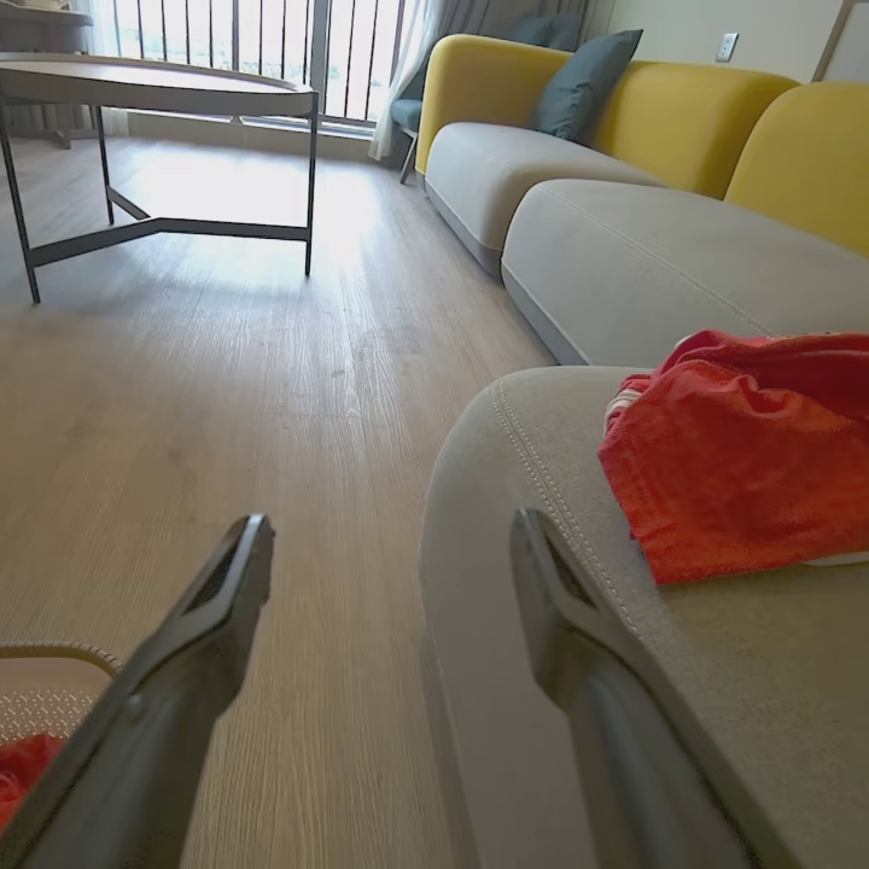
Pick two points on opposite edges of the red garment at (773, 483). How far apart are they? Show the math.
Actual span ≈ 10.9 cm
Endpoints: (751, 338), (786, 565)
Span in the image = √((786 − 751)² + (565 − 338)²) = 230 px
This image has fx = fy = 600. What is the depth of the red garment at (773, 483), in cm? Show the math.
Distance = focal length × actual span / span in the image = 600 × 10.9 / 230 = 28.4 cm
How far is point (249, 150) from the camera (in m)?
3.232
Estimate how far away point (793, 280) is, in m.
0.850
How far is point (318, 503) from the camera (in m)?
0.871
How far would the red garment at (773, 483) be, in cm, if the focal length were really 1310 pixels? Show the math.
Distance = focal length × actual span / span in the image = 1310 × 10.9 / 230 = 62.1 cm
